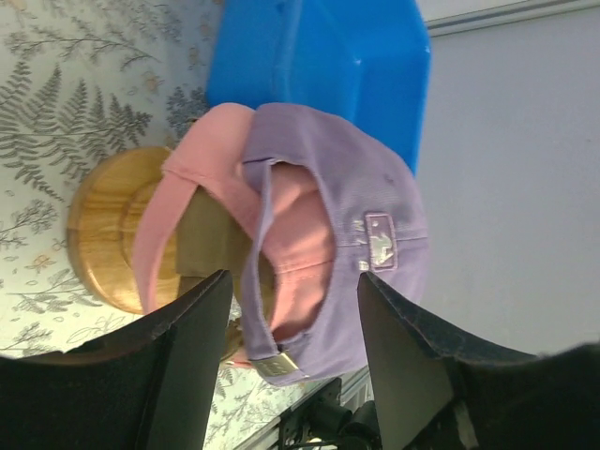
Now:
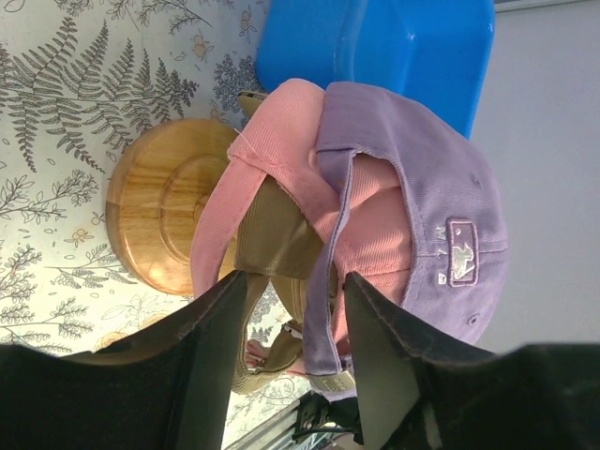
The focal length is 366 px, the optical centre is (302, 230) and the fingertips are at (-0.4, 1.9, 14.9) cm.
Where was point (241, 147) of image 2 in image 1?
[173, 163]
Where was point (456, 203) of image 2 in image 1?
[371, 199]
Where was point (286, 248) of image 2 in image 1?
[223, 250]
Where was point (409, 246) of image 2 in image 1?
[331, 239]
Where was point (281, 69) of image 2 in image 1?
[230, 97]
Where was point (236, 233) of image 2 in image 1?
[174, 239]
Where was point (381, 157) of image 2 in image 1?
[297, 163]
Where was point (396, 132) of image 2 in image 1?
[313, 142]
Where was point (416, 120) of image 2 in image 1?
[334, 131]
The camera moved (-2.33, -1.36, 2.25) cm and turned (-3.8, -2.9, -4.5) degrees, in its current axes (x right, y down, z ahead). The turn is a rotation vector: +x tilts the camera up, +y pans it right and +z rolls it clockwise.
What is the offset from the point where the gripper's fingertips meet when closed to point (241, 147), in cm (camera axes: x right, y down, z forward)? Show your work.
Match in image 1: (173, 163)
Lens distortion: small
Corrected for the turn = (173, 163) rotated by (3.8, 2.9, 4.5) degrees = (198, 130)
Parallax in x = 198 − 241 = -43 px
Pixels from centre = 198 − 302 = -104 px
Depth = (focal length × move right − pixels from centre × move ahead) ÷ parallax = (366 × (-2.33) − (-104) × 2.25) ÷ (-43) = (-852.78 − (-234)) ÷ (-43) = -618.78 ÷ (-43) = 14.4 cm
Right of the camera = (x − centre x) × depth ÷ focal length = (241 − 302) × 14.4 ÷ 366 = -2.4 cm
Down from the camera = (y − centre y) × depth ÷ focal length = (147 − 230) × 14.4 ÷ 366 = -3.3 cm
Offset = (right, down, depth) − fingertips = (-2.4, -3.3, 14.4) − (-0.4, 1.9, 14.9) = (-2.0, -5.2, -0.5) cm
If I closed now, would that point be between the fingertips? no
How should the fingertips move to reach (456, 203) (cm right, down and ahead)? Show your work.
Match in image 1: (371, 199)
Lens distortion: small
Corrected for the turn = (371, 199) rotated by (3.8, 2.9, 4.5) degrees = (394, 180)
Parallax in x = 394 − 456 = -62 px
Pixels from centre = 394 − 302 = 92 px
Depth = (focal length × move right − pixels from centre × move ahead) ÷ parallax = (366 × (-2.33) − 92 × 2.25) ÷ (-62) = (-852.78 − 207) ÷ (-62) = -1059.78 ÷ (-62) = 17.1 cm
Right of the camera = (x − centre x) × depth ÷ focal length = (456 − 302) × 17.1 ÷ 366 = 7.2 cm
Down from the camera = (y − centre y) × depth ÷ focal length = (203 − 230) × 17.1 ÷ 366 = -1.3 cm
Offset = (right, down, depth) − fingertips = (7.2, -1.3, 17.1) − (-0.4, 1.9, 14.9) = (7.6, -3.2, 2.2) cm
If I closed now, would that point be between the fingertips? no
